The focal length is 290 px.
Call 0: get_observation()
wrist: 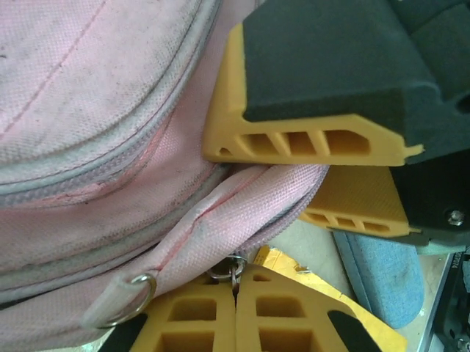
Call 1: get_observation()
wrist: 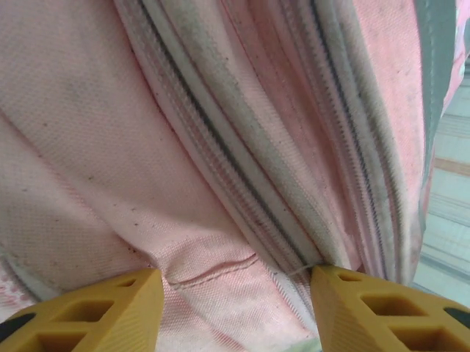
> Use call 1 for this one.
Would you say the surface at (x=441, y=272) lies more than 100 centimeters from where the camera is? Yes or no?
no
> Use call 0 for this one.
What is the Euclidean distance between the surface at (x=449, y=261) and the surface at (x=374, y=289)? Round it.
18 centimeters
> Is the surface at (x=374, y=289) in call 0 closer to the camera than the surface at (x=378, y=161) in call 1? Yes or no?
no
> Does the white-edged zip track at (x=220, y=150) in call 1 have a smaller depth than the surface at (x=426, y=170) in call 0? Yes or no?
yes
